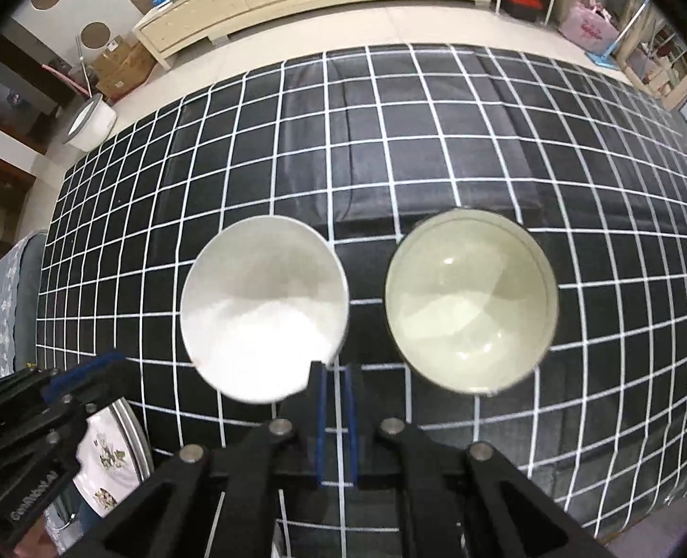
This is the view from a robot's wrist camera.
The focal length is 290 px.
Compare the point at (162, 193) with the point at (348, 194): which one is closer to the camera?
The point at (348, 194).

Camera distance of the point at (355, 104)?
25.9 centimetres.

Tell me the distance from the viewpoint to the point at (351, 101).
26.0 centimetres.

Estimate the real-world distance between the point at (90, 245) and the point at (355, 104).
40.5 centimetres.

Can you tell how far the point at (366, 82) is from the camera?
26.3 centimetres.

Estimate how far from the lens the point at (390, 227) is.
22.8 centimetres.

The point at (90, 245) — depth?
30.2 centimetres.

